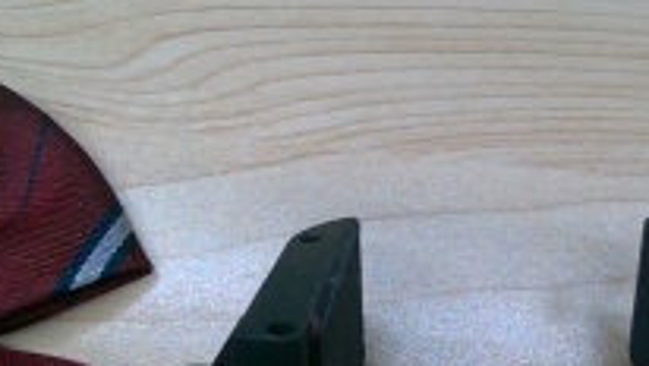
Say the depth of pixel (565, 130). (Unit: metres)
0.129

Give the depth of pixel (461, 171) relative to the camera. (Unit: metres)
0.127

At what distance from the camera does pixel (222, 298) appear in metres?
0.118

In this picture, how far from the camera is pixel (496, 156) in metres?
0.127

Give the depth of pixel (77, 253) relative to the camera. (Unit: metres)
0.121

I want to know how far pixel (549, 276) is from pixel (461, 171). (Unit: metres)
0.026

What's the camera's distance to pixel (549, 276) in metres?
0.111

